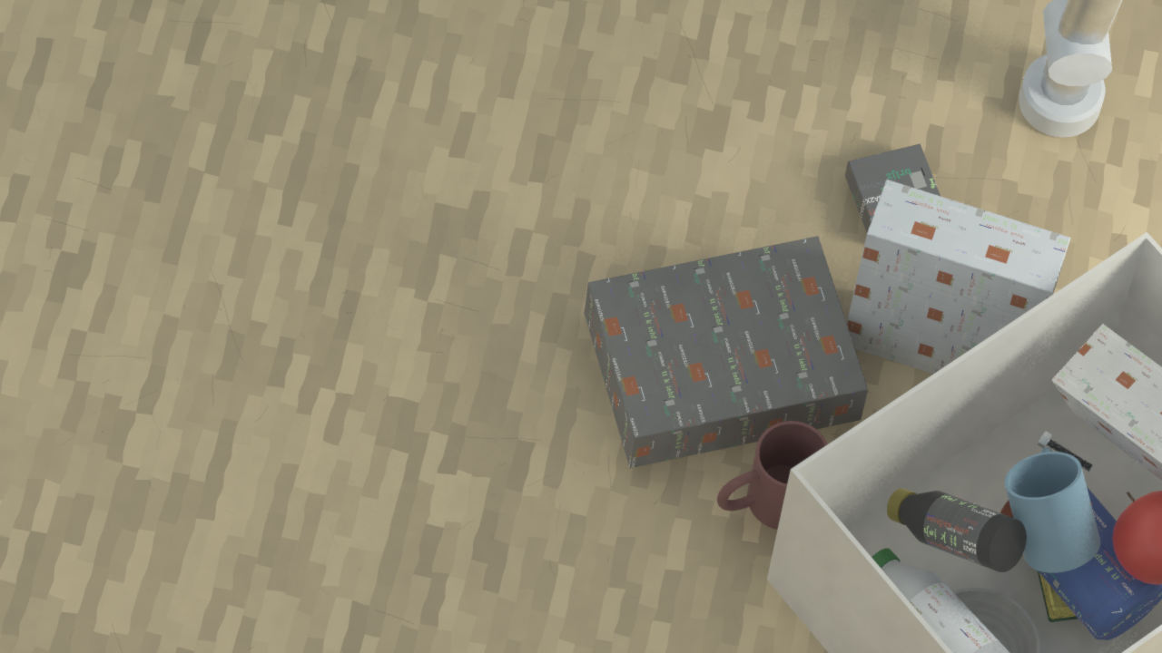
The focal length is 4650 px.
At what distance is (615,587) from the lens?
4.129m

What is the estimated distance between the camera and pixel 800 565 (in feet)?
13.294

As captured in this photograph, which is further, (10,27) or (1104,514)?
(10,27)

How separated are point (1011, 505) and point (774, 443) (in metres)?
0.252

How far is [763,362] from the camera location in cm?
417.5

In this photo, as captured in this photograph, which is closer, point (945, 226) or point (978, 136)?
point (945, 226)

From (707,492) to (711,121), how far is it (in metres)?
0.388

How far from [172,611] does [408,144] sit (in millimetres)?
523

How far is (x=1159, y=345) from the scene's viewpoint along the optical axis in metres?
4.167

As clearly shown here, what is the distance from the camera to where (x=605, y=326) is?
4183mm

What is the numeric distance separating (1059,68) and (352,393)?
715 mm

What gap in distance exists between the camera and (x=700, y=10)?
14.501ft

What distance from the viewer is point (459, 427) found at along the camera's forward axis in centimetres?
419.5

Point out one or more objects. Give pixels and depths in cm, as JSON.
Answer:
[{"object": "mug", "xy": [1053, 511], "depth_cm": 397.4}]

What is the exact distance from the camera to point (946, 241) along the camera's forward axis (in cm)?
407.4

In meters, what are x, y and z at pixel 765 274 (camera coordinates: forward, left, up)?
(4.218, -0.168, 0.047)

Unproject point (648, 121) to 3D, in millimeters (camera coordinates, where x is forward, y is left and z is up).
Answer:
(4359, -63, 193)
